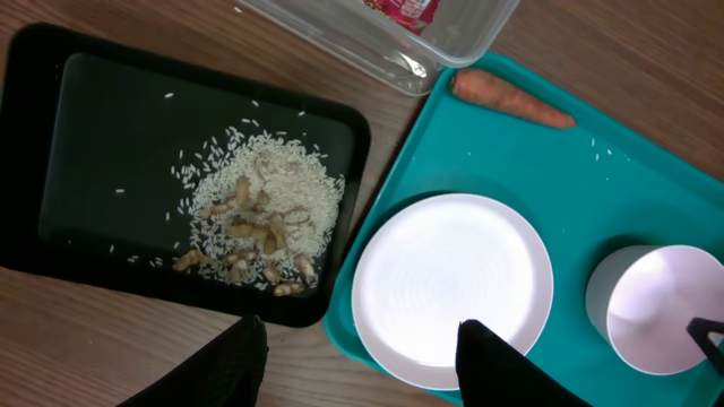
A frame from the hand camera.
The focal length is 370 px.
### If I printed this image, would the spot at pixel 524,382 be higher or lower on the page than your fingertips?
Lower.

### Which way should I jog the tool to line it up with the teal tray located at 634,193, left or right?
Right.

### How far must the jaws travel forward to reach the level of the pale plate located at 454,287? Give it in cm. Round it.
21 centimetres.

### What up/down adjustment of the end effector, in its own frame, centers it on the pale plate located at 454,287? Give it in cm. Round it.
Down by 15 centimetres.

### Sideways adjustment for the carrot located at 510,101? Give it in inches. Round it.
Right by 5 inches.

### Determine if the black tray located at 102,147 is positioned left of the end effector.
Yes.

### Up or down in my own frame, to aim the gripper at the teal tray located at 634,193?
Down.

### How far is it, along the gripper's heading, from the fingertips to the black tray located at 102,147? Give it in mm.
227 millimetres.

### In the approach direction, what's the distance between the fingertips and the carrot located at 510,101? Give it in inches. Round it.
10 inches.

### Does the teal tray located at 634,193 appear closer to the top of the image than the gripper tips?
Yes.

